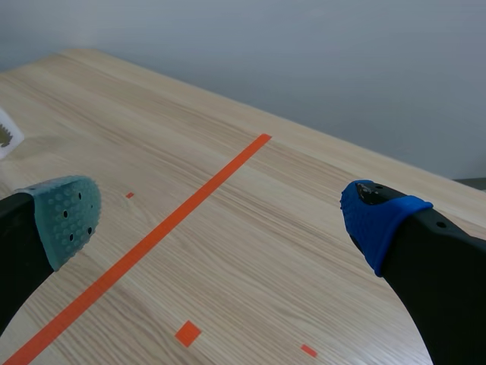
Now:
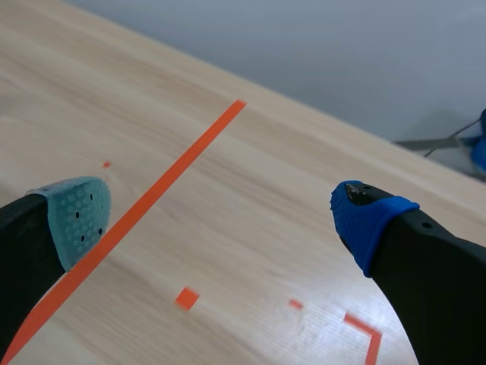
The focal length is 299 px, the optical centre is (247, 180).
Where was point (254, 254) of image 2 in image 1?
[265, 290]
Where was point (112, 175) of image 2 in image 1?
[133, 204]
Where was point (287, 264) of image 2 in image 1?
[301, 303]
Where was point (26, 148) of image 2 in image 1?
hidden
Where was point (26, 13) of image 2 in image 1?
[87, 69]
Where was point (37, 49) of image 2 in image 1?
[89, 96]
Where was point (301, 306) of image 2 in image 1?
[314, 355]
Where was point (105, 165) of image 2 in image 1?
[128, 195]
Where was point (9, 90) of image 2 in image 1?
[60, 130]
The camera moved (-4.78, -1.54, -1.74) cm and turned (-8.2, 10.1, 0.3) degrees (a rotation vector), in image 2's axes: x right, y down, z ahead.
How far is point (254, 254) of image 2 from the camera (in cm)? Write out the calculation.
In image 1: (265, 290)
Lens distortion: small
Without the rotation = (265, 290) rotated by (8.2, -10.1, -0.3) degrees = (213, 244)
Shift in x = 213 - 254 = -41 px
Pixels from centre = 213 - 247 = -34 px
Depth = (focal length · move right - pixels from centre · move ahead) / shift = (299 · (-4.78) - (-34) · (-1.74)) / (-41) = (-1429.22 - 59.16) / (-41) = -1488.38 / (-41) = 36.3 cm
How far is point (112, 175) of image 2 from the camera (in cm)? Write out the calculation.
In image 1: (133, 204)
Lens distortion: small
Without the rotation = (133, 204) rotated by (8.2, -10.1, -0.3) degrees = (68, 162)
Shift in x = 68 - 112 = -44 px
Pixels from centre = 68 - 247 = -179 px
Depth = (focal length · move right - pixels from centre · move ahead) / shift = (299 · (-4.78) - (-179) · (-1.74)) / (-44) = (-1429.22 - 311.46) / (-44) = -1740.68 / (-44) = 39.6 cm
